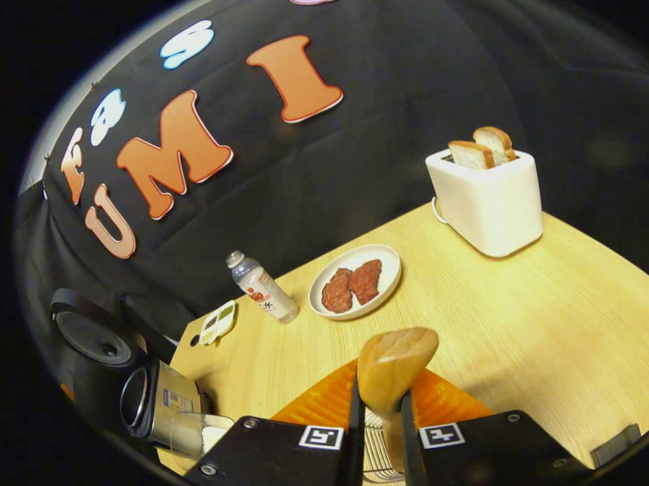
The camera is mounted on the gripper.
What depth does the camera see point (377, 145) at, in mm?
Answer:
564 millimetres
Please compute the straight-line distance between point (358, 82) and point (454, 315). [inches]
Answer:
23.5 inches
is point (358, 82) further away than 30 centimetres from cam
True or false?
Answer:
True
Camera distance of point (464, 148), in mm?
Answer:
286 millimetres
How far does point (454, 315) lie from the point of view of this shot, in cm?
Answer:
28.4 centimetres
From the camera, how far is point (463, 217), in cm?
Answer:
34.7 centimetres
